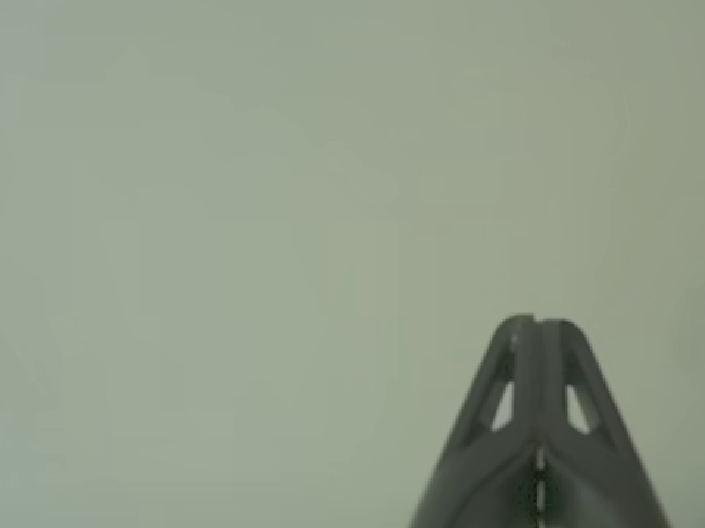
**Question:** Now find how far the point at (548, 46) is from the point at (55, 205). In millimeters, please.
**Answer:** 483 mm

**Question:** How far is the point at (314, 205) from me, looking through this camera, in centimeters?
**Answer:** 73.1 cm

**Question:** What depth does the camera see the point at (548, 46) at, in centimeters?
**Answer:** 63.0 cm

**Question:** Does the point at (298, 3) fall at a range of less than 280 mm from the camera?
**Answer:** No

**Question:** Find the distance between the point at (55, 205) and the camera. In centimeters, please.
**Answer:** 75.3 cm

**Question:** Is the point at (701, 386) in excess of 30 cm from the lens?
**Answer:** Yes

